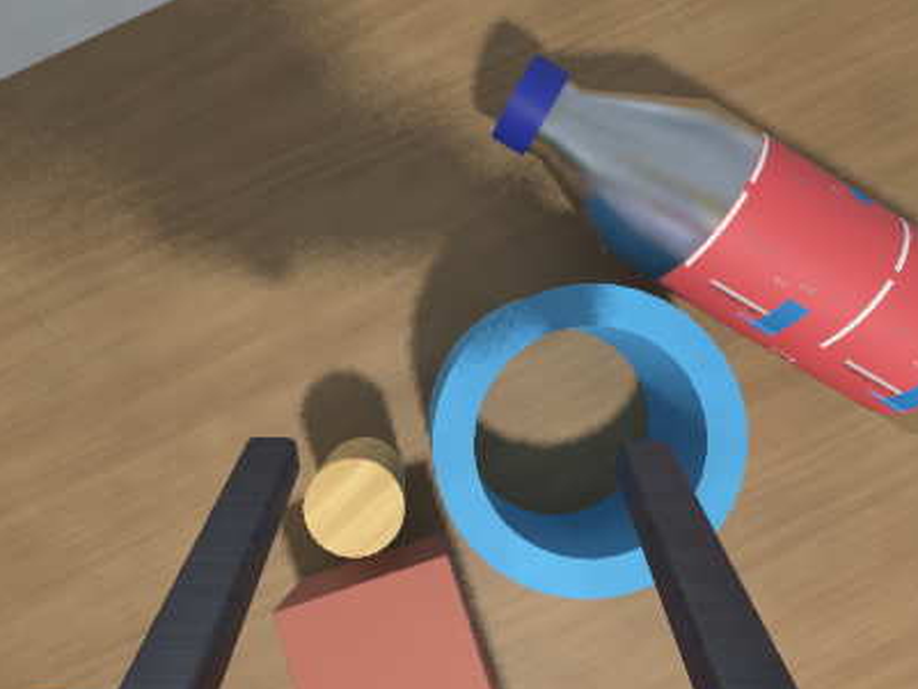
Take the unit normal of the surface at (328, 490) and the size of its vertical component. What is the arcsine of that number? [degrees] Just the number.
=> 90
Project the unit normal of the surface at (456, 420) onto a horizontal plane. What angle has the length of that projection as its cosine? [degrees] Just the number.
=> 90
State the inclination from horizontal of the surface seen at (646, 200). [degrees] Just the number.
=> 41
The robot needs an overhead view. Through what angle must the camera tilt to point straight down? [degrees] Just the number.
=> 5
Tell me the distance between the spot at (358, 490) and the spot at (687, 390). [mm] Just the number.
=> 115
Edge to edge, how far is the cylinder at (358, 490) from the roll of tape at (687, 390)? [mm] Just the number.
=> 12
